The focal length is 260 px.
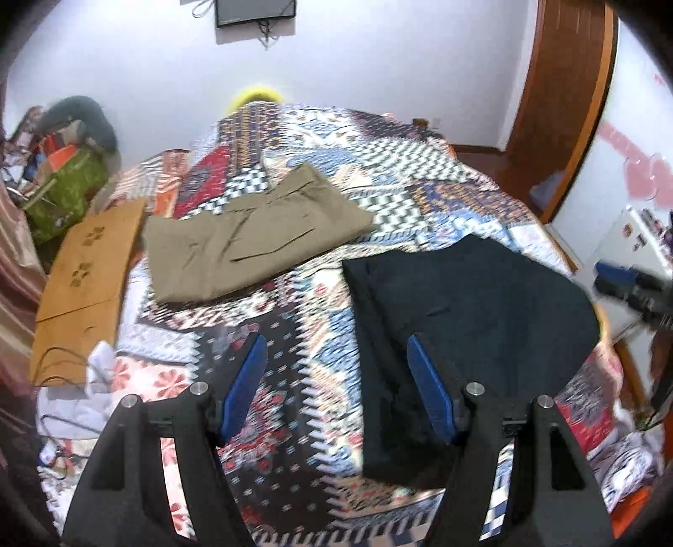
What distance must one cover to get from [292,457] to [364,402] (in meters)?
0.077

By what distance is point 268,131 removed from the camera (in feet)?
1.842

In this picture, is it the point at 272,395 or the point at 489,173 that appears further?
the point at 489,173

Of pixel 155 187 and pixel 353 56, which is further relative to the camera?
pixel 353 56

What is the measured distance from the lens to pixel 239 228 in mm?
364

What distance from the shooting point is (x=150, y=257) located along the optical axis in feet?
0.999

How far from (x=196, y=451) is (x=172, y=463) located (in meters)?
0.223

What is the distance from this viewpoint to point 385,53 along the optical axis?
3.669 ft

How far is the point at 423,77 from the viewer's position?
1.293 meters

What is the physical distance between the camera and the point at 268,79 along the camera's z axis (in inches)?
42.87

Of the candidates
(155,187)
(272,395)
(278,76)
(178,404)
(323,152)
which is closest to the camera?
(178,404)

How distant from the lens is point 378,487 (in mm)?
137

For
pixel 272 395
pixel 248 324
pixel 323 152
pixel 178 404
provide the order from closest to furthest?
pixel 178 404
pixel 272 395
pixel 248 324
pixel 323 152

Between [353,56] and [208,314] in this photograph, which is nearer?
[208,314]

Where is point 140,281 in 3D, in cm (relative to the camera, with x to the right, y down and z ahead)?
(-28.2, 1.4, 29.2)

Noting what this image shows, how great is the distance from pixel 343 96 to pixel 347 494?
5.540ft

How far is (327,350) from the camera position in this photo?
0.771 ft

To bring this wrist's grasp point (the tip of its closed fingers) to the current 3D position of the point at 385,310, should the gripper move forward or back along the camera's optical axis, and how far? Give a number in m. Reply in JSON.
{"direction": "forward", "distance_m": 0.104}

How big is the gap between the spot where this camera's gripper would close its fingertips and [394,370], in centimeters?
9.4

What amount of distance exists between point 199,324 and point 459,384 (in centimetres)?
30.3

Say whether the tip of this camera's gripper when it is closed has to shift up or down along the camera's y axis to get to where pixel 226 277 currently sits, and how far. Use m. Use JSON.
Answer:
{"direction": "up", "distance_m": 0.028}

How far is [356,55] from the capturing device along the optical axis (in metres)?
1.103

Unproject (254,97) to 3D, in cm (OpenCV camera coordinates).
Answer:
(-45.5, -94.9, 113.0)

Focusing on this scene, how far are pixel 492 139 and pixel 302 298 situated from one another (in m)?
2.491

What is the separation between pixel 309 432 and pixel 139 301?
0.275 metres

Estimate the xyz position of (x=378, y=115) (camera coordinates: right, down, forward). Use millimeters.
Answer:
(123, -469, 674)

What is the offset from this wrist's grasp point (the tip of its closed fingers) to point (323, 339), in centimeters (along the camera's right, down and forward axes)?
(-1.4, 3.1, 11.3)
